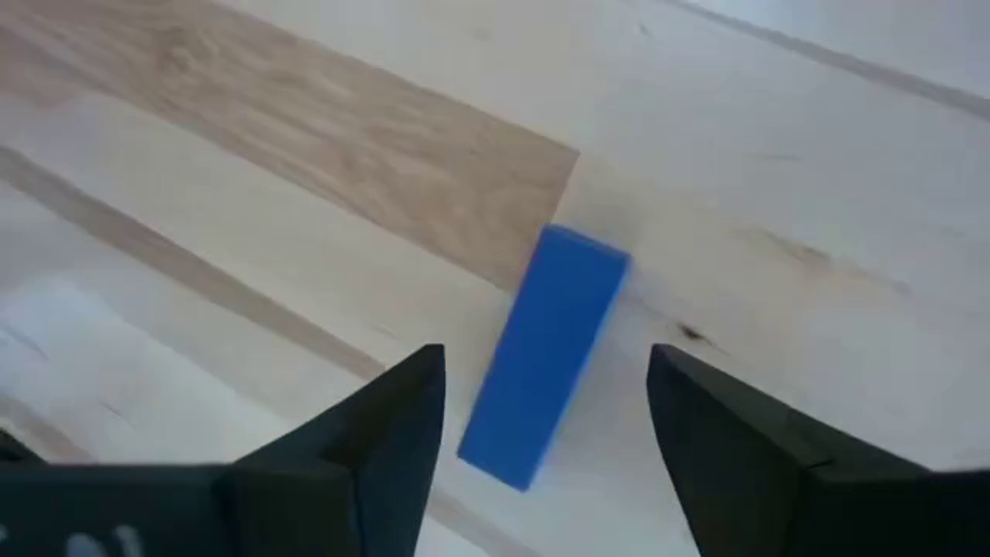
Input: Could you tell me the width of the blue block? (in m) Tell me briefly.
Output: Just about 0.023 m.
